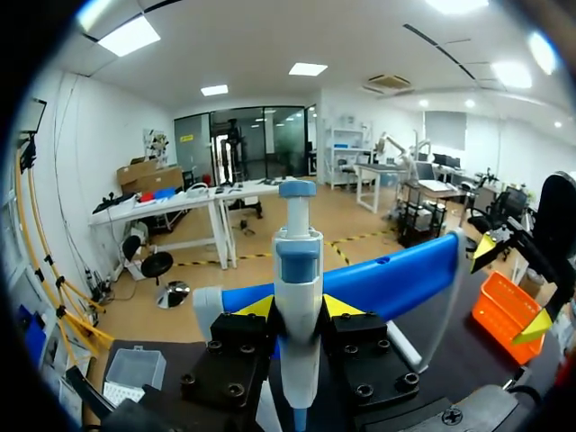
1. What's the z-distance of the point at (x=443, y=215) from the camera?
Looks like 190.9 centimetres.
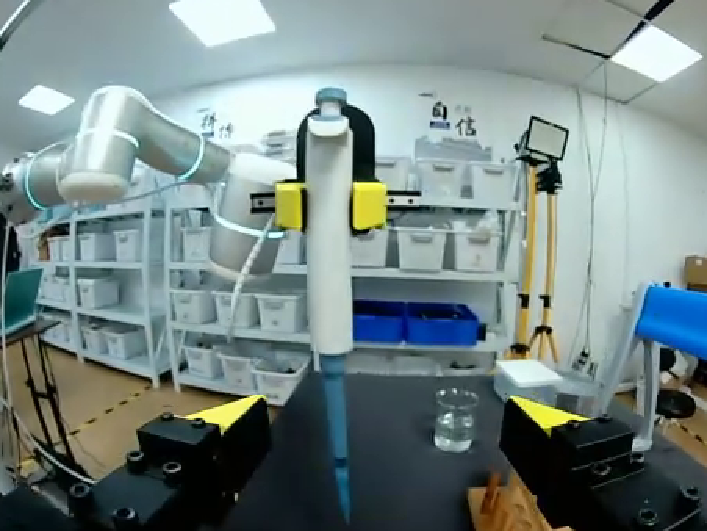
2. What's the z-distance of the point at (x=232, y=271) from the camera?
Looks like 42.0 centimetres.
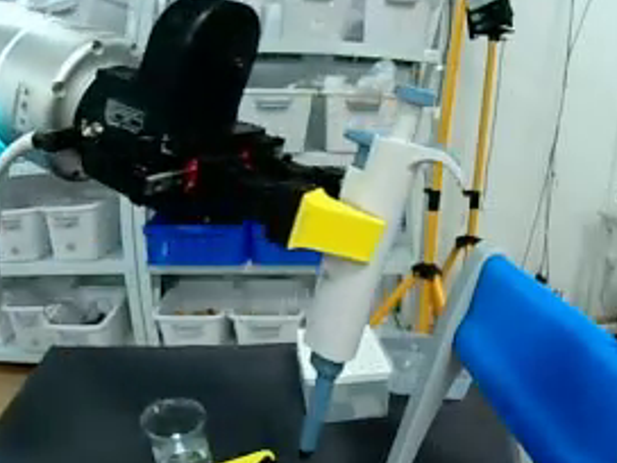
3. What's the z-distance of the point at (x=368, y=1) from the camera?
Looks like 167.1 centimetres.
